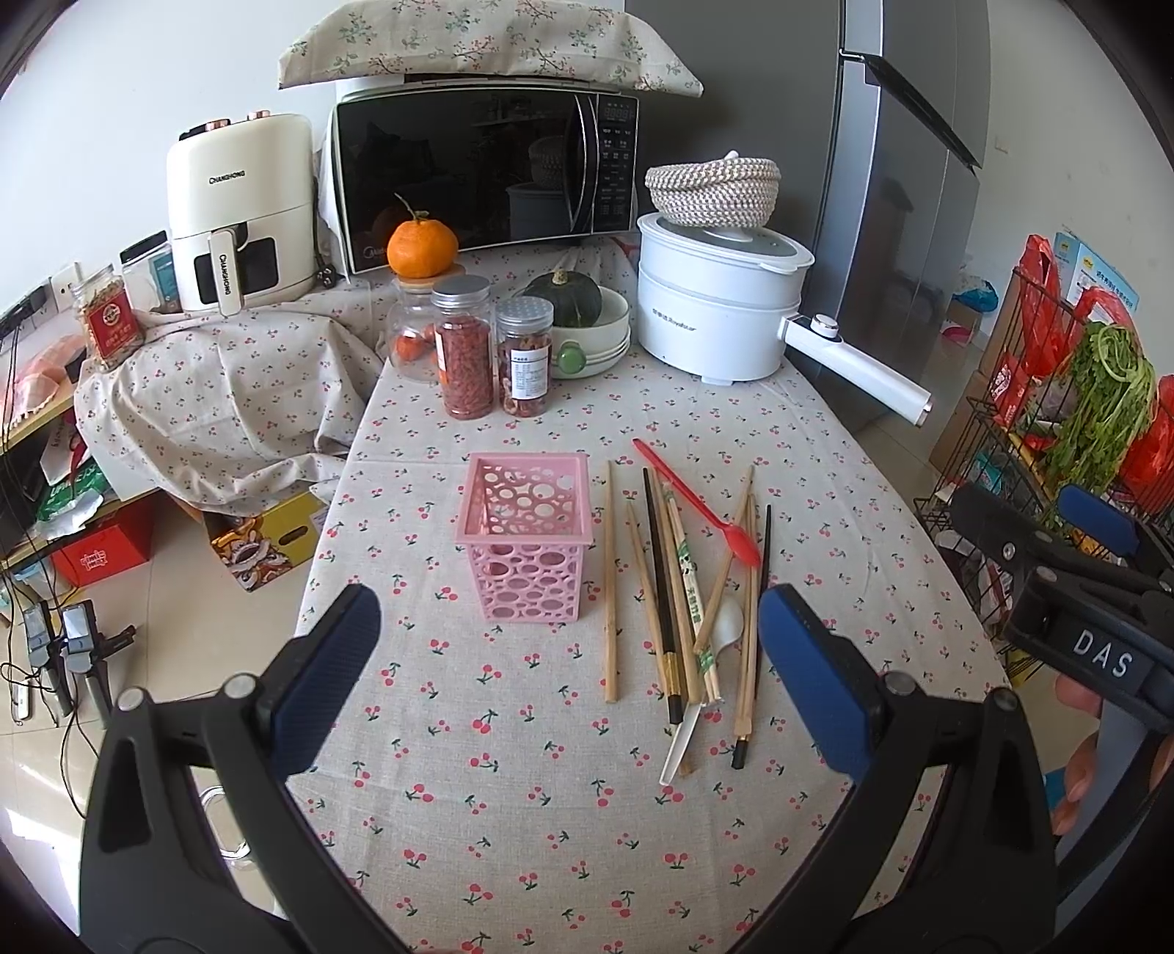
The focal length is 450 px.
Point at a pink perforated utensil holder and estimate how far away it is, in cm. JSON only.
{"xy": [527, 564], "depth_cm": 26.6}
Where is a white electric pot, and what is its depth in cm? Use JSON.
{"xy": [719, 296], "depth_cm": 46.7}
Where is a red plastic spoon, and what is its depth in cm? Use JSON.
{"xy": [739, 541], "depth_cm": 34.5}
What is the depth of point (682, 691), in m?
0.264
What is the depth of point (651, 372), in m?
0.568
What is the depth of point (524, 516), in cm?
32.9
